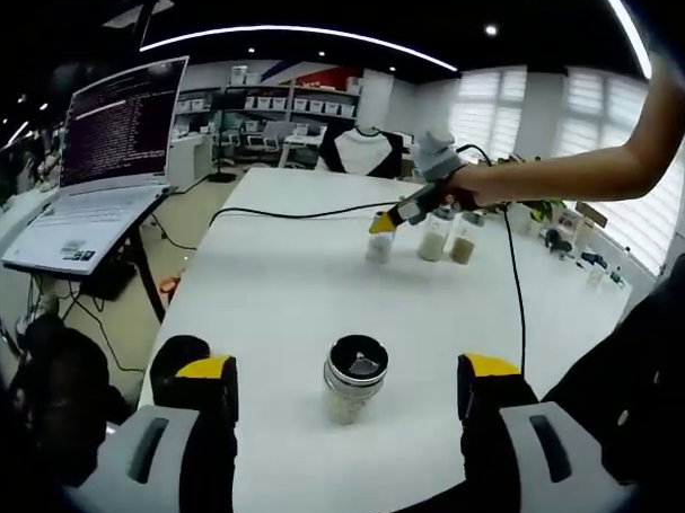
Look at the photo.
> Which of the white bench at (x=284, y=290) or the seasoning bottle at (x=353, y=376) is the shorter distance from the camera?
The seasoning bottle.
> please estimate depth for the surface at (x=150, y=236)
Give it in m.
1.670 meters.
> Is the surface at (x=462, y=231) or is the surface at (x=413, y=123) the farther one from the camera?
The surface at (x=413, y=123).
